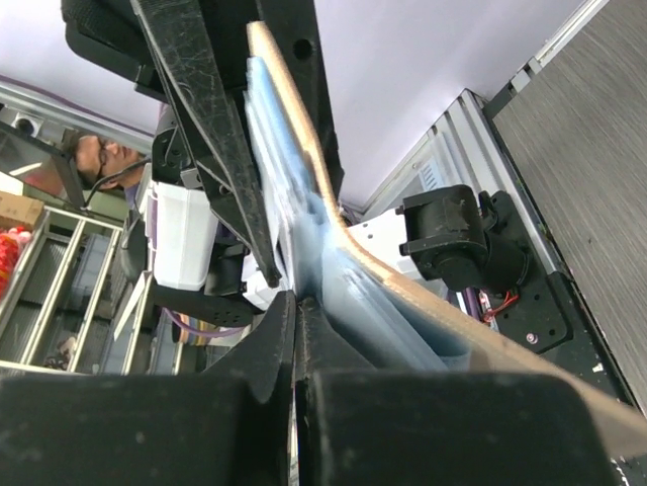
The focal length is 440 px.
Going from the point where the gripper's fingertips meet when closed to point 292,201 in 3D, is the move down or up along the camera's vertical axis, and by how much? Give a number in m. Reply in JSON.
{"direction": "up", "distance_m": 0.032}

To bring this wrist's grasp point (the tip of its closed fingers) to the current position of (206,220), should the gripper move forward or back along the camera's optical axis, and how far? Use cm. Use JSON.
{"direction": "forward", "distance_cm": 23.6}

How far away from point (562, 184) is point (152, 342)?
12.555 feet

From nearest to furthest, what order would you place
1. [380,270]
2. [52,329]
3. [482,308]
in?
1. [380,270]
2. [482,308]
3. [52,329]

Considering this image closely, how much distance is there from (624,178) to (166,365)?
3793 mm

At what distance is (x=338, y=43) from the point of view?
1.994 ft

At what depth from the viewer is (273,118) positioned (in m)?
0.13

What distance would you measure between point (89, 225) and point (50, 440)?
4.56 metres

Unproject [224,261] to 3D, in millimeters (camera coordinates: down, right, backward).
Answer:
(22, -115, -506)

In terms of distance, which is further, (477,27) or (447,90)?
(447,90)

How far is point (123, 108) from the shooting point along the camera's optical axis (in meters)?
0.66

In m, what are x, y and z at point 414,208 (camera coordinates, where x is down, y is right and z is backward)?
(-0.034, 0.089, -0.434)

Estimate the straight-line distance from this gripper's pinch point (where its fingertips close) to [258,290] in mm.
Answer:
333

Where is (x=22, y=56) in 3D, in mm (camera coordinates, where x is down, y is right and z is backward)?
(-259, -417, -584)

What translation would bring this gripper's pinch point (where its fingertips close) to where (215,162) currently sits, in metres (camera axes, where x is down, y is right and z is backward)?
(-0.054, -0.036, -0.037)

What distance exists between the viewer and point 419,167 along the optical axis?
2.351ft

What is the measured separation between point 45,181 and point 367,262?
75.0cm

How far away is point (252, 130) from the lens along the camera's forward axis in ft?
0.48

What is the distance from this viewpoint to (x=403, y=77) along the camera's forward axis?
0.66m

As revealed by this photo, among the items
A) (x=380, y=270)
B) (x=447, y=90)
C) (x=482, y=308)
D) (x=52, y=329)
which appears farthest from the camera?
(x=52, y=329)

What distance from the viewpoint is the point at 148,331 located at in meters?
3.78

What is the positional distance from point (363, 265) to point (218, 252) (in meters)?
0.42

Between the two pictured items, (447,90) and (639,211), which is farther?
(447,90)

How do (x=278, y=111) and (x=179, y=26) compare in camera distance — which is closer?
(x=278, y=111)

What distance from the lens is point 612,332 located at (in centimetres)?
38.5

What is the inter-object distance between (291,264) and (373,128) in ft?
2.06

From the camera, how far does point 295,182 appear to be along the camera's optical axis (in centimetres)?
12.5
